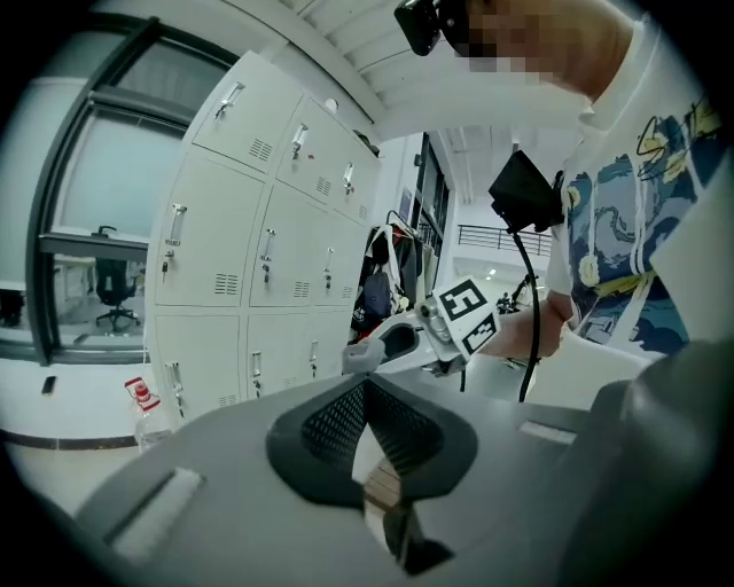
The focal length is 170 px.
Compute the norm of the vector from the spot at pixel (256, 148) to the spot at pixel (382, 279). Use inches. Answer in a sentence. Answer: The straight-line distance between the spot at pixel (256, 148) and the spot at pixel (382, 279) is 45.3 in.
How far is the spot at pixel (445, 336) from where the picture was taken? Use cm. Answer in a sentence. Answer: The spot at pixel (445, 336) appears at a camera distance of 22.0 cm.
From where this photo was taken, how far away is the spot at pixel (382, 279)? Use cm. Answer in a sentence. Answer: The depth of the spot at pixel (382, 279) is 138.4 cm.
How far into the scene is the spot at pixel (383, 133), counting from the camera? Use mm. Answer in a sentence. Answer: In camera coordinates, the spot at pixel (383, 133) has a depth of 1464 mm.
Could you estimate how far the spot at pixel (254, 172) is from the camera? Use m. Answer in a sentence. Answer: Relative to the camera, the spot at pixel (254, 172) sits at a depth of 0.426 m.
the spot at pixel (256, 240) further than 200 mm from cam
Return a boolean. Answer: True
